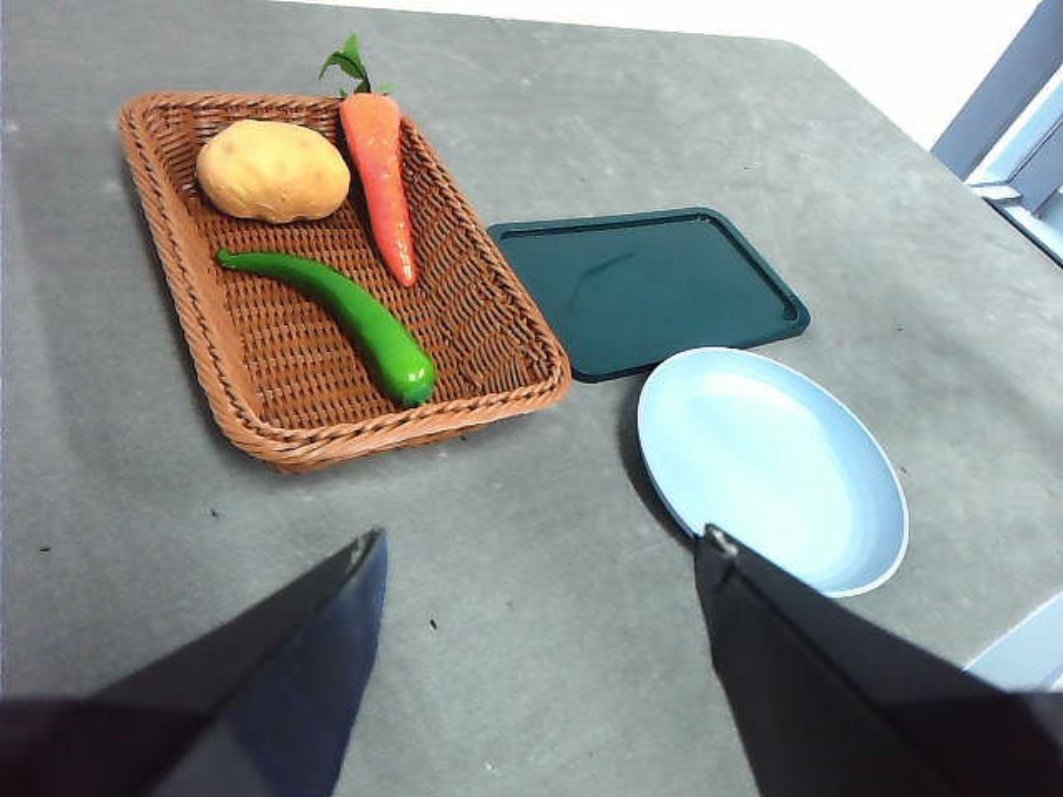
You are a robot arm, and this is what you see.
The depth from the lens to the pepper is 45cm.
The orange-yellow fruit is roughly 6cm across.
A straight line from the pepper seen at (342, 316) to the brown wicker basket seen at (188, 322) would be 10cm long.
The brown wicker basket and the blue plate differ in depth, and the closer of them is the brown wicker basket.
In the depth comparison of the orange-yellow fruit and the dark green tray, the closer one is the orange-yellow fruit.
